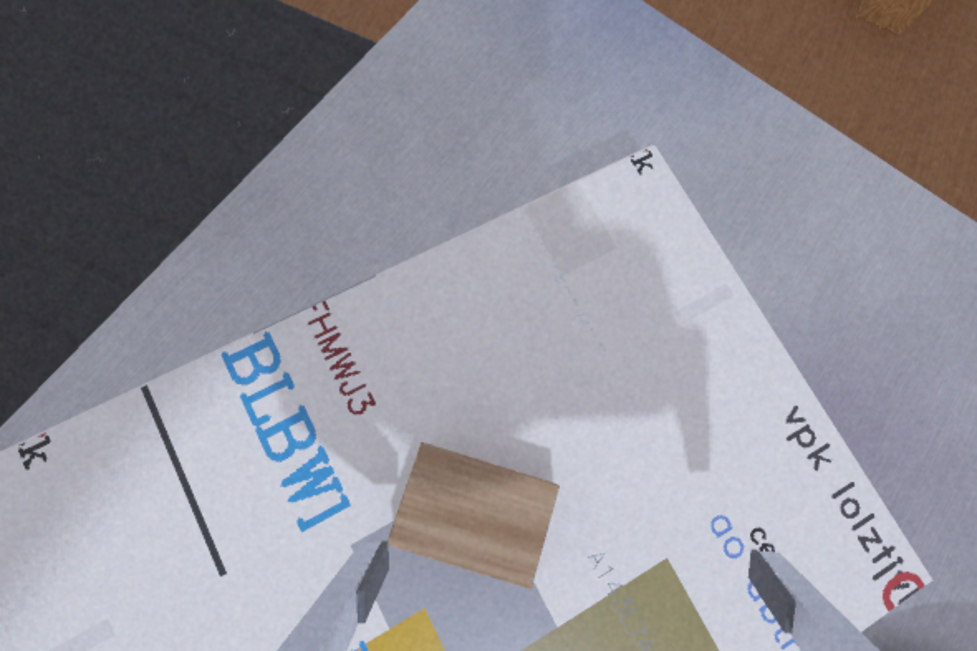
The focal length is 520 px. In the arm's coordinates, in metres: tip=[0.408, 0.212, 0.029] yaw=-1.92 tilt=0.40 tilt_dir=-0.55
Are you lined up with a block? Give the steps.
Block: pixel (474, 515)
Where the gripper would land: (551, 537)
Offset right in the image ≈ -0.022 m
Offset up in the image ≈ 0.008 m
Image right, in the arm's axes = (cos(yaw), sin(yaw)) = (cos(-1.92), sin(-1.92)) = (-0.342, -0.940)
Image up, in the arm's axes = (-sin(yaw), cos(yaw)) = (0.940, -0.342)
Move = offset right × image right + offset up × image up = -0.022 × (-0.342, -0.940) + 0.008 × (0.940, -0.342) = (0.015, 0.018) m
New position = tip + move = (0.408, 0.212) + (0.015, 0.018) = (0.423, 0.230) m
Length of the move = √(0.015² + 0.018²) = 0.023 m
Lined up (within 0.02 m)? 0.023 ≥ 0.02, so no
